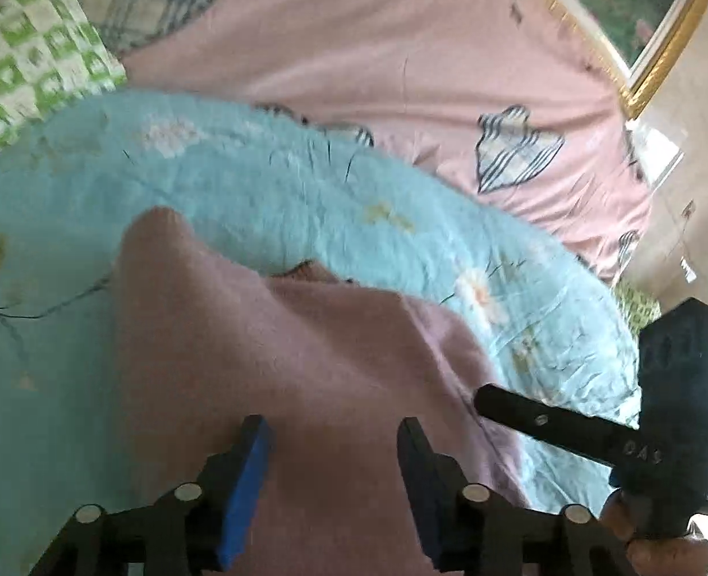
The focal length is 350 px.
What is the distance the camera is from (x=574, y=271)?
65.4cm

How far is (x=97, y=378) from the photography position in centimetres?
15.9

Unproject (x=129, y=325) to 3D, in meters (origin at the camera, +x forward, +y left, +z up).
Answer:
(0.150, 0.111, -0.015)

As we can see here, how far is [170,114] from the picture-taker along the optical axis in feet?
1.013

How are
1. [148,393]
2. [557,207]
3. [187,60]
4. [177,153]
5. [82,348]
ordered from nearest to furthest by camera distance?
[148,393] → [82,348] → [177,153] → [187,60] → [557,207]

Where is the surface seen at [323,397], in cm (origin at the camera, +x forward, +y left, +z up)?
(16.0, 1.4, -5.1)

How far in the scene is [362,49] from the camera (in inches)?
14.20

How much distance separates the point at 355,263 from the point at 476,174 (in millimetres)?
356

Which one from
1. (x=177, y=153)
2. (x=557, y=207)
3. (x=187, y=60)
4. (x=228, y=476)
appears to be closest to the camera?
(x=228, y=476)

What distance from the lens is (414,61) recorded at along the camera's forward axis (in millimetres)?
383

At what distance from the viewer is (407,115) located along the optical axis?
1.466 ft

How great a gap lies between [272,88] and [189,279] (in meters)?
0.319

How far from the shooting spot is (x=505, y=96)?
0.451 meters

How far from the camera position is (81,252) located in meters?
0.199

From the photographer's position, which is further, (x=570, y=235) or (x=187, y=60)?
(x=570, y=235)

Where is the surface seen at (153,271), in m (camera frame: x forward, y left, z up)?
(0.172, 0.108, 0.012)

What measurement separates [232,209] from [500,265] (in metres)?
0.375

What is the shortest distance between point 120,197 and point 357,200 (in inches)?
9.29

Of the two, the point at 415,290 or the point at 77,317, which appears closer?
the point at 77,317

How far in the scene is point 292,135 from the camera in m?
0.390

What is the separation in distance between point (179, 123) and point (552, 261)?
25.03 inches

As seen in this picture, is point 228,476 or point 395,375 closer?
point 228,476

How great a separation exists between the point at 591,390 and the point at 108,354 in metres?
0.578
